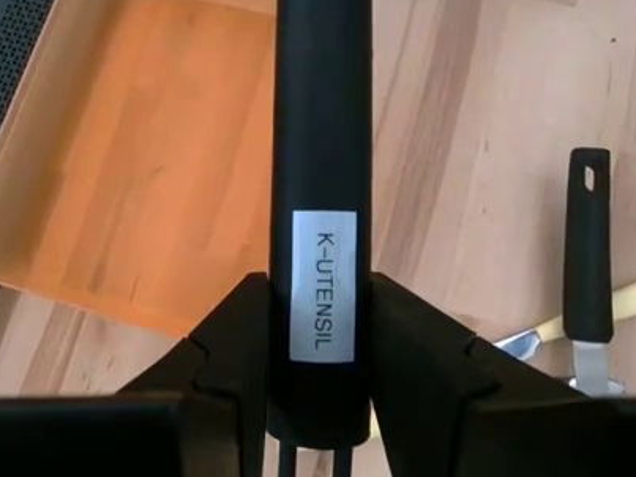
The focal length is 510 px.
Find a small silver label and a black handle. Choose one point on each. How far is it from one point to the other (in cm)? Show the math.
Small silver label: pixel (324, 229), depth ≈ 9.5 cm
Black handle: pixel (587, 311), depth ≈ 30.2 cm
Difference in the image plane ≈ 18.8 cm
Depth difference = 30.2 − 9.5 = 20.7 cm
Distance = √(difference in the image plane² + depth difference²) = √(18.8² + 20.7²) = 28.0 cm
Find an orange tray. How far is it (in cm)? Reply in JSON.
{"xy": [117, 214], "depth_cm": 36.2}
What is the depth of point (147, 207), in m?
0.36
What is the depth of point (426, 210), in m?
0.35
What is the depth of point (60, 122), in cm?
36.4
